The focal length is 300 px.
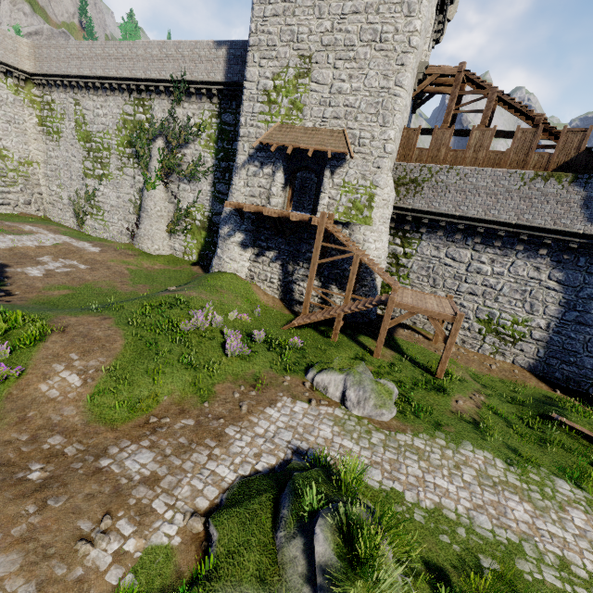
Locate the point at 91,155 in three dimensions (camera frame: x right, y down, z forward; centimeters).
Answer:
(-1929, -1328, 2788)

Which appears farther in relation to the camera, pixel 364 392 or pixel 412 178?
pixel 412 178

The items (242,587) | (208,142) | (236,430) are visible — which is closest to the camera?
(242,587)

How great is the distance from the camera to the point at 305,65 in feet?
55.5

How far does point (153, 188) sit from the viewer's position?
2509 cm

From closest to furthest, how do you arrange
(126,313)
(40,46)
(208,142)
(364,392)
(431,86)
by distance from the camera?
(364,392) < (126,313) < (431,86) < (208,142) < (40,46)

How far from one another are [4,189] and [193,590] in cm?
3764

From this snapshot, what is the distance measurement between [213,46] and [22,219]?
23.3 m

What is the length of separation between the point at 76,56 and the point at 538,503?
40.8 meters

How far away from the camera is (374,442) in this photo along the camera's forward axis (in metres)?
9.64

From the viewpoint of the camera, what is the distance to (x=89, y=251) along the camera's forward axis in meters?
23.0

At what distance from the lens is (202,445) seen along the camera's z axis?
8.34 m

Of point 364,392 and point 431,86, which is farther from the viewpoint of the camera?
point 431,86

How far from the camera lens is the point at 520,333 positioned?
642 inches

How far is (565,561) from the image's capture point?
6.98 m

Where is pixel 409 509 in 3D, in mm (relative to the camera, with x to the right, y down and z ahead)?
(2873, 5427, 7566)

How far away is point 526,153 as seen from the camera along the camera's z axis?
15.2 m

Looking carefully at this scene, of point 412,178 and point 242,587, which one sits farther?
point 412,178

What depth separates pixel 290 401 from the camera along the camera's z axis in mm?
10859

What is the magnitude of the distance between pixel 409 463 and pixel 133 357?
388 inches

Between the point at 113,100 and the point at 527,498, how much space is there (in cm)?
3636

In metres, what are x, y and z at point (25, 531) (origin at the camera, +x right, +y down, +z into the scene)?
(-4.92, 4.26, 5.38)

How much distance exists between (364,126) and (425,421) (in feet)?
49.7
